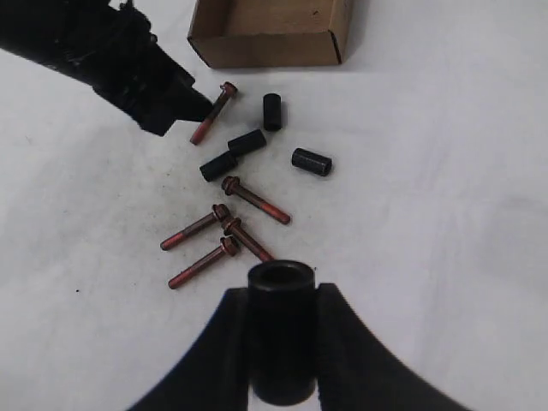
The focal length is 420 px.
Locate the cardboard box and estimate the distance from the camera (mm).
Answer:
(265, 48), 408 mm

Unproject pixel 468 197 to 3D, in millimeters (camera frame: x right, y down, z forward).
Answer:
(151, 8, 331)

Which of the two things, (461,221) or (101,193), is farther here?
(101,193)

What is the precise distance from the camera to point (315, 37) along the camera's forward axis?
15.00 inches

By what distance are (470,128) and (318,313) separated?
0.993 ft

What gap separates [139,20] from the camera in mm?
310

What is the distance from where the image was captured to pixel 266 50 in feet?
1.353

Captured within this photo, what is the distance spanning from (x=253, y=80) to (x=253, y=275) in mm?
355

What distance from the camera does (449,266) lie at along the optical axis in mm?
319

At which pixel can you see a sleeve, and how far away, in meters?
[282, 343], 0.102 meters

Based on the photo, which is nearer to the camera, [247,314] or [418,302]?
[247,314]

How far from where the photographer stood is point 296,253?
1.180 ft

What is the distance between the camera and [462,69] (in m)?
0.367

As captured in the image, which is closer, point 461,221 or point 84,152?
point 461,221

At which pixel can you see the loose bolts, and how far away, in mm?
(257, 199), 382 mm

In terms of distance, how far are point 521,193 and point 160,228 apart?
314mm

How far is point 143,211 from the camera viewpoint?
42.3cm

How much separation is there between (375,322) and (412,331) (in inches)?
1.06

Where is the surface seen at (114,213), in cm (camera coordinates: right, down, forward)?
(-16.7, 2.7, 43.4)

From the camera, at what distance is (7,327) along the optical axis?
42.7 cm
